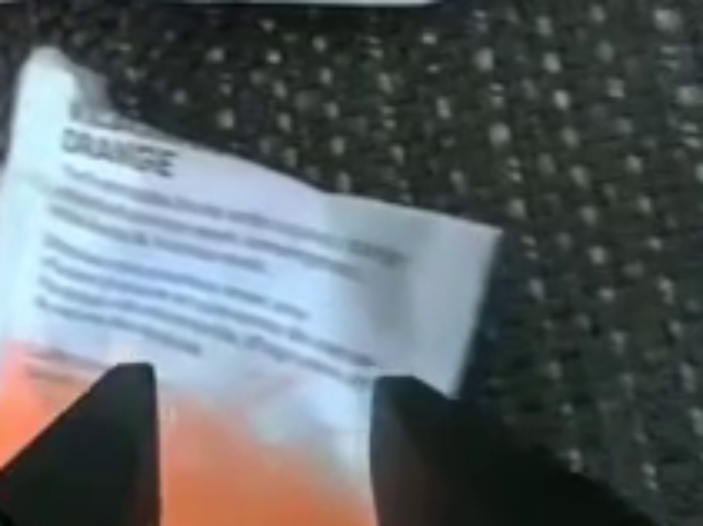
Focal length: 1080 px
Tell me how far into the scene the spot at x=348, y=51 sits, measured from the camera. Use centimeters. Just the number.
15.1
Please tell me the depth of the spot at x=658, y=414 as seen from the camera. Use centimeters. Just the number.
13.6
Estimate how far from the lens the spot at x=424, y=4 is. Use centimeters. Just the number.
14.9
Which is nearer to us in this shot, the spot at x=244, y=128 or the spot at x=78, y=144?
spot at x=78, y=144
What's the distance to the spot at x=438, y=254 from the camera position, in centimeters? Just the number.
12.1
